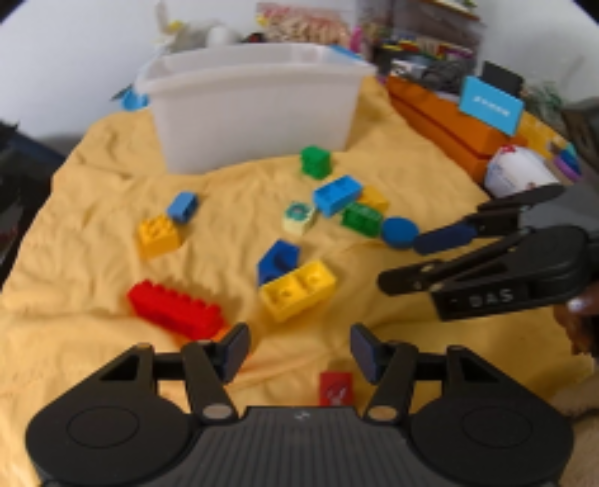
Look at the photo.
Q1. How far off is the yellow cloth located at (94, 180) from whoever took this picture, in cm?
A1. 27.3 cm

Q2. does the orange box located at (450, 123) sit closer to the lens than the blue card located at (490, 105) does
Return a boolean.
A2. false

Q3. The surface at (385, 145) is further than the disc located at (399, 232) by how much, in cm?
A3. 12.8 cm

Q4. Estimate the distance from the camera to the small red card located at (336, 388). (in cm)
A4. 14.1 cm

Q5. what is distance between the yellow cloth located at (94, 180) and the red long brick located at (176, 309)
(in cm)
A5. 25.2 cm

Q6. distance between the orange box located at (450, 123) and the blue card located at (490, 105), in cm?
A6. 8.8 cm

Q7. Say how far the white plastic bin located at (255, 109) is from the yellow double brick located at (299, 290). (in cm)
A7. 19.5 cm

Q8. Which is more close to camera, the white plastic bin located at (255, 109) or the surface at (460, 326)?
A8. the surface at (460, 326)

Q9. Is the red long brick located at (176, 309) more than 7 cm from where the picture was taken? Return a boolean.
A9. true

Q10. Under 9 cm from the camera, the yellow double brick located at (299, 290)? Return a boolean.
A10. false

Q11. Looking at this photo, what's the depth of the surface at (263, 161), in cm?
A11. 30.0 cm

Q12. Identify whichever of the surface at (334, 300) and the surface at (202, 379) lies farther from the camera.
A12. the surface at (334, 300)

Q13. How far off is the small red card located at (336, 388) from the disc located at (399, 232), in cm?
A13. 15.6 cm

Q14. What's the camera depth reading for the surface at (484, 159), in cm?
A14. 32.4 cm

